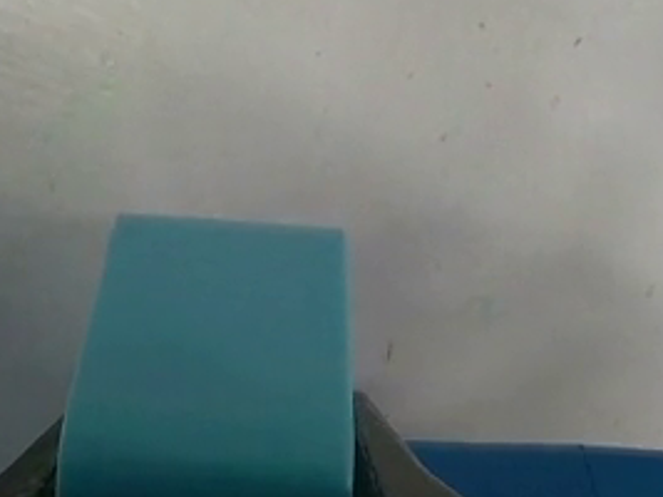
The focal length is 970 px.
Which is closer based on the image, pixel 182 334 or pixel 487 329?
pixel 182 334

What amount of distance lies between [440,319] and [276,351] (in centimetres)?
15.9

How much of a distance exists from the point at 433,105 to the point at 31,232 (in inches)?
4.34

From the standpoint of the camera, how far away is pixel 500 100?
0.262m

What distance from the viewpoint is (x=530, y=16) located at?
0.859 feet

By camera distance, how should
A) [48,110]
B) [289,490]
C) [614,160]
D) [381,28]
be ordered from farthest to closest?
[614,160]
[381,28]
[48,110]
[289,490]

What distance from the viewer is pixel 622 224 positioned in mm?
321

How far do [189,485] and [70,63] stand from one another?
0.326 ft

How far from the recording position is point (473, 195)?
0.864 feet

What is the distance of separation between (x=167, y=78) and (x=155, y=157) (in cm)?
1.6

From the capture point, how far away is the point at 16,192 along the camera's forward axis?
172 mm

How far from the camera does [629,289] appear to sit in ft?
1.094

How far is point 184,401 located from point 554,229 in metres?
0.208

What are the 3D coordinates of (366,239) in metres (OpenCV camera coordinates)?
(0.008, -0.002, 0.238)

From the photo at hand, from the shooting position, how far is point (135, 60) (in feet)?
0.597

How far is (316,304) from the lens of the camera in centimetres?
11.7

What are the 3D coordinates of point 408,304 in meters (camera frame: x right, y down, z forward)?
(0.020, 0.015, 0.255)

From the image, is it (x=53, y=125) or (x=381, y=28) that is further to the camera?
(x=381, y=28)

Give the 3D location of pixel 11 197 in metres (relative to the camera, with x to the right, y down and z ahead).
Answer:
(-0.058, -0.009, 0.171)

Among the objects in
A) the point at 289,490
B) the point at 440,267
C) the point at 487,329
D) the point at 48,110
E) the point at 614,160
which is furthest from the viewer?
the point at 614,160

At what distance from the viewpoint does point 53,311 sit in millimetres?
182

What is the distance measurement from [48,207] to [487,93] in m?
0.128
